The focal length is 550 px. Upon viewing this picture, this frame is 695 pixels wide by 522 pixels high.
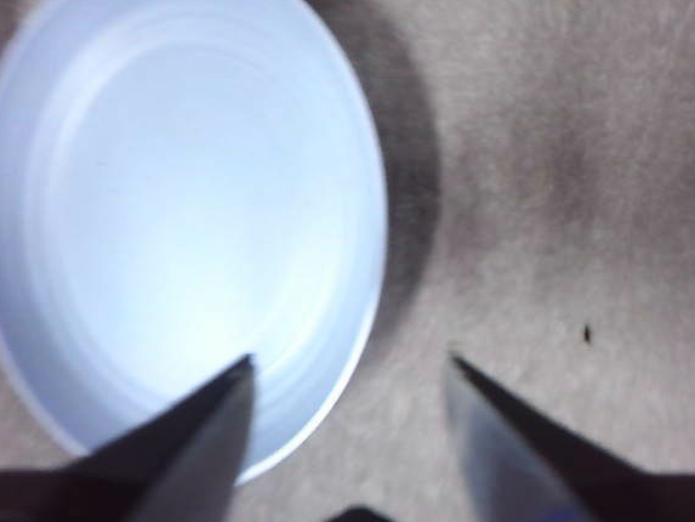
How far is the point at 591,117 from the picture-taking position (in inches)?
6.53

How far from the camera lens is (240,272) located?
215mm

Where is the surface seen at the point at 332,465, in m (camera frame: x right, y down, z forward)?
(-0.006, 0.078, 0.210)

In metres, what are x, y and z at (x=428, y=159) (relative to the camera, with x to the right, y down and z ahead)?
(0.028, -0.035, 0.187)

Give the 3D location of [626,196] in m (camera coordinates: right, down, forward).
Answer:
(0.083, -0.019, 0.163)

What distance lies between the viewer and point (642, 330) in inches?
6.44

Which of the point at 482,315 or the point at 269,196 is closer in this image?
the point at 482,315

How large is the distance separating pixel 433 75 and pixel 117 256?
0.494ft

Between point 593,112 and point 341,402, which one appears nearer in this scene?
point 593,112

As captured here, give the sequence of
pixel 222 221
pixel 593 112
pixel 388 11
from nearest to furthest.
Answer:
pixel 593 112
pixel 388 11
pixel 222 221

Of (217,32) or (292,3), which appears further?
(217,32)

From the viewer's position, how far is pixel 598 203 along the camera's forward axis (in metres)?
0.166

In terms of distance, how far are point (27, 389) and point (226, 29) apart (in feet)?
0.533

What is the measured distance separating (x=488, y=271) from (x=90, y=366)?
0.552 feet

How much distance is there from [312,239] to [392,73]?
2.57 inches

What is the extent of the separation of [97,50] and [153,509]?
0.206m

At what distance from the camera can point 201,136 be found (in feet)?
0.716

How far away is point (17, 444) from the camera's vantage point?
28.8 centimetres

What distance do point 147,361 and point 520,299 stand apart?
0.152 meters

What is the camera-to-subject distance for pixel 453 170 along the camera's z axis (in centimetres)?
18.4

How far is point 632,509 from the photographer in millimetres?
62

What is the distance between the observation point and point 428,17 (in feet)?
0.607

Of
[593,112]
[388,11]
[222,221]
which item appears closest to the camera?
[593,112]
